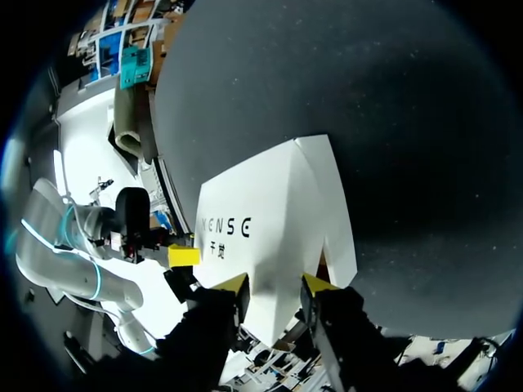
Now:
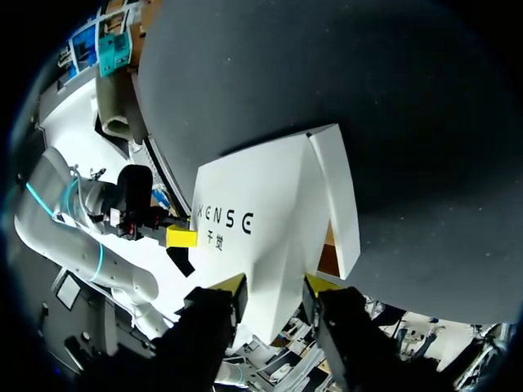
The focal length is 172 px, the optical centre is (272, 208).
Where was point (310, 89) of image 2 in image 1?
[302, 104]
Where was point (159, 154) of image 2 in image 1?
[166, 175]
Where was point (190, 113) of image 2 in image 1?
[198, 132]
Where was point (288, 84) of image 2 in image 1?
[284, 101]
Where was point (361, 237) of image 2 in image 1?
[356, 252]
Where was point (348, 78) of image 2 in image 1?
[335, 90]
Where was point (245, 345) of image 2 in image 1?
[236, 377]
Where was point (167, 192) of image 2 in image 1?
[170, 213]
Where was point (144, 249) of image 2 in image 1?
[141, 268]
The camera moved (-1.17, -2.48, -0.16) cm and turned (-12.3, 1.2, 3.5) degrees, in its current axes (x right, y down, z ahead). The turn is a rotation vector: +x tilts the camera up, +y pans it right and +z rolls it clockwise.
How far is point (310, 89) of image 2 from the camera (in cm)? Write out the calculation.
Match in image 1: (302, 104)
Lens distortion: too large to triangulate
Depth: about 10.7 cm
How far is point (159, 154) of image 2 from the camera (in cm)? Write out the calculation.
Match in image 1: (166, 175)
Lens distortion: too large to triangulate
Depth: about 104.5 cm
